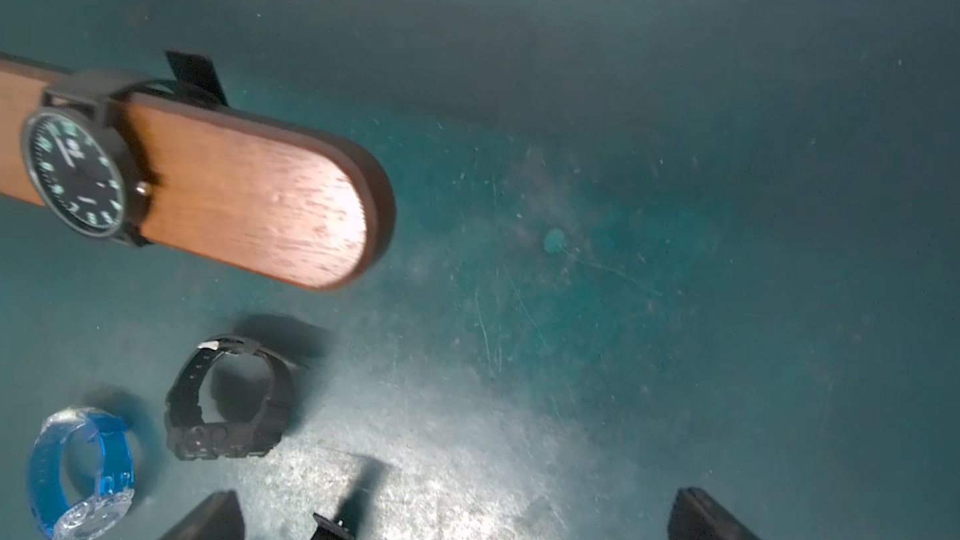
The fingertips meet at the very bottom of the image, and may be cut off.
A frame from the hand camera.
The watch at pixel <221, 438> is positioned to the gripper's left.
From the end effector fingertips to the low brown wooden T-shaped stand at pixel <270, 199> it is 4 inches.
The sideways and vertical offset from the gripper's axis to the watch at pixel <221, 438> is 5 inches left and 4 inches down.
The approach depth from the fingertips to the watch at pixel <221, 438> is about 5 inches.
